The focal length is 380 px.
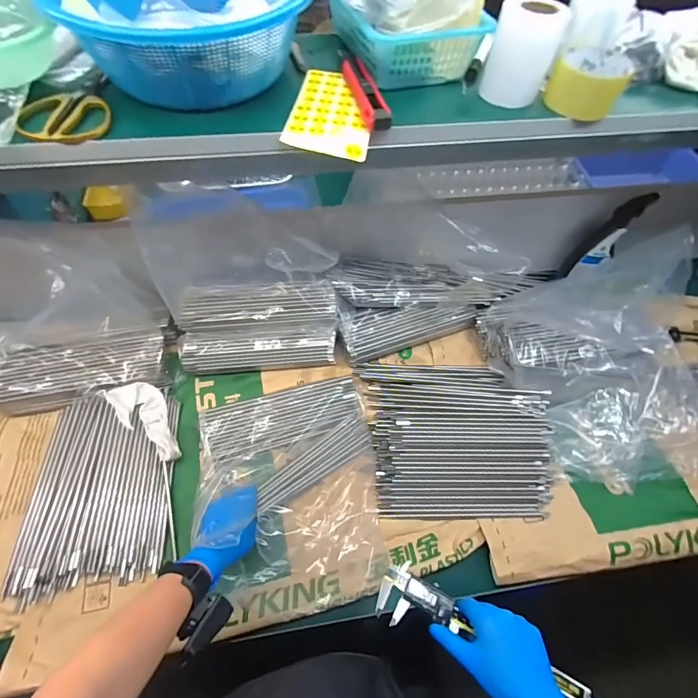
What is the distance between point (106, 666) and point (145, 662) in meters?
0.049

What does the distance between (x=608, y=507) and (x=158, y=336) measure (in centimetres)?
85.4

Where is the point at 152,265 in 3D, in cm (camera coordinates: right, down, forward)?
(-29.5, -12.5, 57.5)

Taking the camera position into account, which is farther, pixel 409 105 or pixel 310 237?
pixel 310 237

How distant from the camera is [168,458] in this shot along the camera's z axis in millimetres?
631

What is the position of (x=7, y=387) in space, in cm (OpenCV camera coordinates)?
(-58.5, 6.6, 65.6)

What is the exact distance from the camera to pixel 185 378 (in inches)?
29.34

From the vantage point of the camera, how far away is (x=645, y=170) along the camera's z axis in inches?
42.72

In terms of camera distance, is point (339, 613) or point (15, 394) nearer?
point (339, 613)

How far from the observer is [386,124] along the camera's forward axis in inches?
16.68

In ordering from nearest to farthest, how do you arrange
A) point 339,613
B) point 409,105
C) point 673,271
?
point 409,105 → point 339,613 → point 673,271

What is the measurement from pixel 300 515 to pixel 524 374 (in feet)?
1.494

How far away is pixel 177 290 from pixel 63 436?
322mm

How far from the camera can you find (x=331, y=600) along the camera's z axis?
0.557m

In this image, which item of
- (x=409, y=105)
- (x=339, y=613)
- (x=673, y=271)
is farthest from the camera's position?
(x=673, y=271)

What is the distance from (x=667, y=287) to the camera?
0.667 m

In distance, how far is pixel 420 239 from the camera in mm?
719

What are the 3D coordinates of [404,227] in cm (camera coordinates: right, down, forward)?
(9.8, -21.5, 67.7)

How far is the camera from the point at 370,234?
0.682 metres

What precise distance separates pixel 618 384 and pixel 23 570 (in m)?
1.001

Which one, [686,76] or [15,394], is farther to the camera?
[15,394]

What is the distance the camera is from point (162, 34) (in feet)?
1.138

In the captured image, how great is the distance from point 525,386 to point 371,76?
54.9 centimetres
